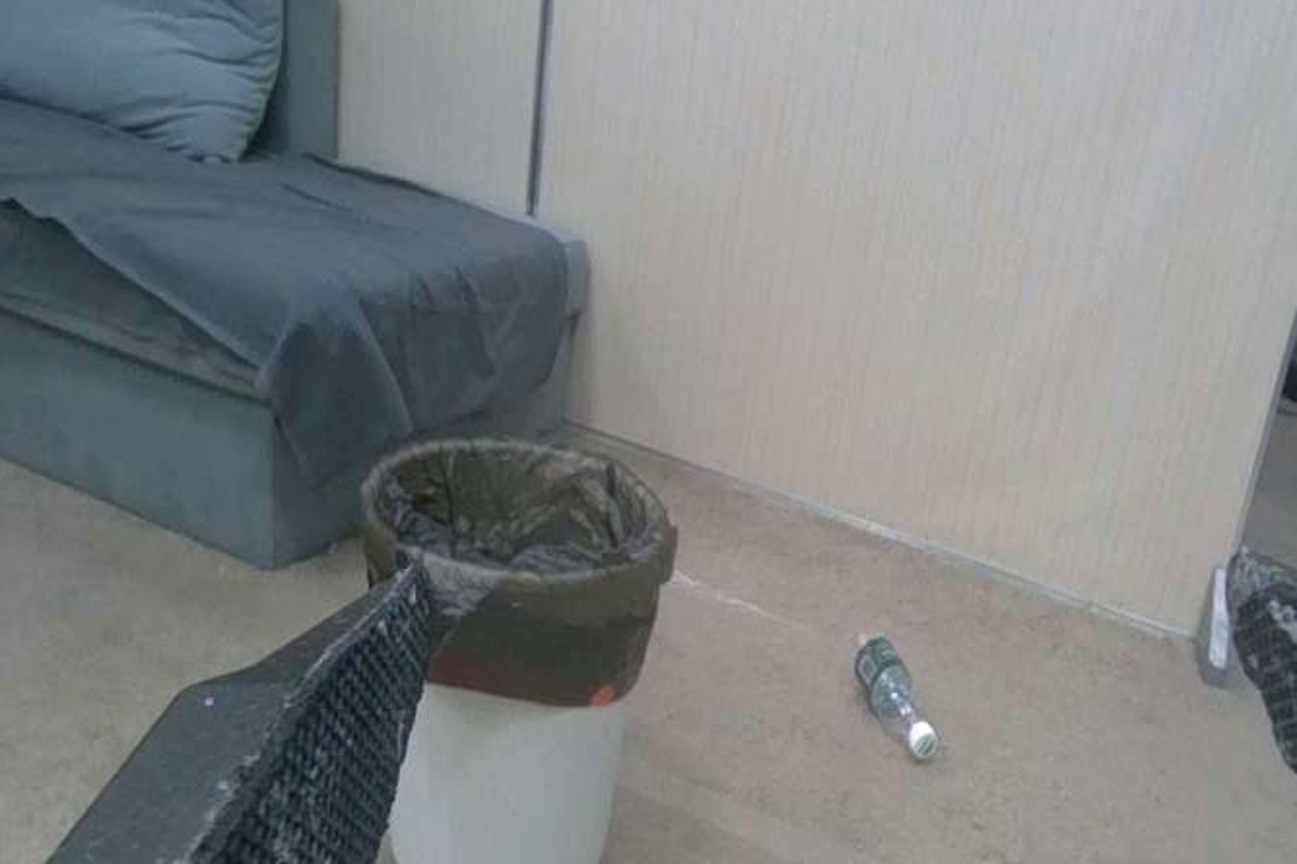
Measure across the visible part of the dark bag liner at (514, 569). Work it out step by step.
True size ≈ 22.4 cm
Endpoints: (363, 544), (658, 593)
Size in the image = √((658 − 363)² + (593 − 544)²) = 299 px
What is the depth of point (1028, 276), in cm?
155.0
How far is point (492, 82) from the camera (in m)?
1.746
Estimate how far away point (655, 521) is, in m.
0.811
